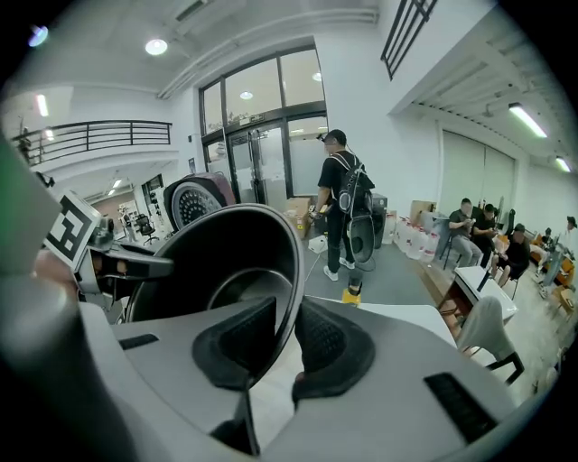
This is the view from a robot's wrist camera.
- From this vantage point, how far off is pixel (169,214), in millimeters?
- 335 millimeters.
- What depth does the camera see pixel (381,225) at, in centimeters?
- 185.9 centimeters.
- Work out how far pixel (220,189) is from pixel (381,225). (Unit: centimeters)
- 226.8 centimeters.
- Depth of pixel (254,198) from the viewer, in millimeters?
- 3469 millimeters.
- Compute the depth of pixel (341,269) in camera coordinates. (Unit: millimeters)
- 1688 millimeters.
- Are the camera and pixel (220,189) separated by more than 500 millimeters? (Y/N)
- N.
